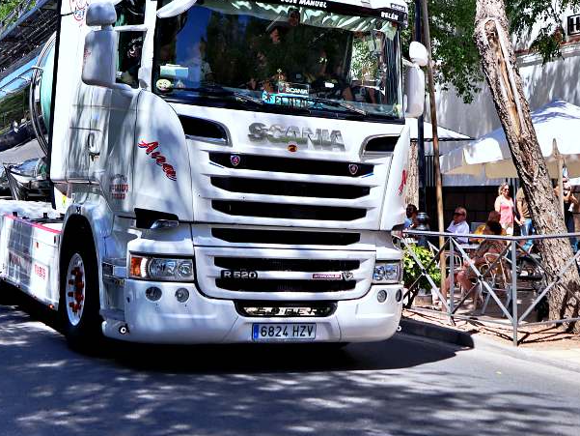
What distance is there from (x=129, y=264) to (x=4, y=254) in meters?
4.67

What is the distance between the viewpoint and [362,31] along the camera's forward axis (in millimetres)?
8393

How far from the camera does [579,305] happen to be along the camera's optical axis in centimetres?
1063

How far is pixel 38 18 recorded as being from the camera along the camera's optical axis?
11060 mm

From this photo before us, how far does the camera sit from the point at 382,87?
8329 millimetres

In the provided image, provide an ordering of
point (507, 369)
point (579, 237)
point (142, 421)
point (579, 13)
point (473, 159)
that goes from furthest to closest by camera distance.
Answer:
point (579, 13) → point (473, 159) → point (579, 237) → point (507, 369) → point (142, 421)

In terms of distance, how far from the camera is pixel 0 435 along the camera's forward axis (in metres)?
5.81

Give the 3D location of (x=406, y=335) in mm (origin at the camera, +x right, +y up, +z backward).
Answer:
(1279, -1292, -11010)

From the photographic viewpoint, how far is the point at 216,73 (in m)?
7.62

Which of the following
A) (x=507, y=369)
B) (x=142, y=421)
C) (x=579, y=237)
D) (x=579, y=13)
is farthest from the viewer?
(x=579, y=13)

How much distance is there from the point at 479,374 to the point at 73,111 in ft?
14.3

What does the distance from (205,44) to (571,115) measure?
740cm

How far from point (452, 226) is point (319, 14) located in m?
6.78

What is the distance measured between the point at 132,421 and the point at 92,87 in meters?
3.57

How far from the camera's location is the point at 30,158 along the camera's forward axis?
11.0 metres

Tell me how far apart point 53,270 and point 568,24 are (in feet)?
53.5

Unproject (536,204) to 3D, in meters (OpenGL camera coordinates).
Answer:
(2.67, 0.15, -10.89)

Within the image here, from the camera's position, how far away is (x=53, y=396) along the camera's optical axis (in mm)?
6903

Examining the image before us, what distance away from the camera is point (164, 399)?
22.7ft

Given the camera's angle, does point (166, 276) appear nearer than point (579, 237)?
Yes

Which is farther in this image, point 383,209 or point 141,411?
point 383,209

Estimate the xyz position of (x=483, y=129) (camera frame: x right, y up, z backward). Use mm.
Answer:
(4832, 2236, -25001)

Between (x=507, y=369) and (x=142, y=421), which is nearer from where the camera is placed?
(x=142, y=421)
